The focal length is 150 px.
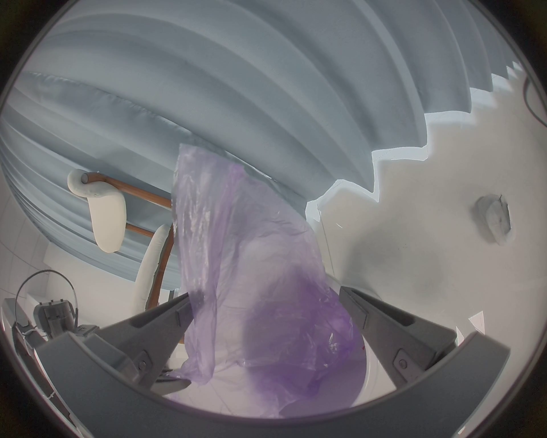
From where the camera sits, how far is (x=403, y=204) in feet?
0.928

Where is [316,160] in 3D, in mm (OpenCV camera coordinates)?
(117, -157, 368)

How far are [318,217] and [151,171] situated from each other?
533mm

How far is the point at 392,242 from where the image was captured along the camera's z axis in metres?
0.284

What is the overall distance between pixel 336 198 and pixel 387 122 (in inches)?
10.23

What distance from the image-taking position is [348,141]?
0.234 metres

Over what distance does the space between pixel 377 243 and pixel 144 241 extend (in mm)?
994

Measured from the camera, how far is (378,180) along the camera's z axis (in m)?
0.352

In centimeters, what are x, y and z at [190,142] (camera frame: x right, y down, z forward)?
(-17.3, -16.2, 26.4)

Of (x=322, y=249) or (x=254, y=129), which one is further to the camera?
(x=322, y=249)

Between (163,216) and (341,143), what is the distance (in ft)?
2.226

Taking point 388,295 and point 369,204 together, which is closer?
point 388,295

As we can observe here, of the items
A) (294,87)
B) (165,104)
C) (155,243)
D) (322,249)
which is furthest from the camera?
(322,249)

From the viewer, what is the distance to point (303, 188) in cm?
42.4

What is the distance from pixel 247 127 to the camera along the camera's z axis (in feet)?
0.914

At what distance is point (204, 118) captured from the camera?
0.245 m

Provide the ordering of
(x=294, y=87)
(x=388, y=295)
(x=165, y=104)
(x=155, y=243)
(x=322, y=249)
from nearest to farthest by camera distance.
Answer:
(x=294, y=87) < (x=165, y=104) < (x=388, y=295) < (x=155, y=243) < (x=322, y=249)

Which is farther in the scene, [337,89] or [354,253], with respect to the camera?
[354,253]

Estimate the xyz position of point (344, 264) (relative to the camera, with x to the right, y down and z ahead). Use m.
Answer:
(0.193, 0.120, 0.363)

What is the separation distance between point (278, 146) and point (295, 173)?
8.8cm

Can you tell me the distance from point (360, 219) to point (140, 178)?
632 mm

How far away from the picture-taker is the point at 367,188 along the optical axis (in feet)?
1.074

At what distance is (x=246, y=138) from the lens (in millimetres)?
294
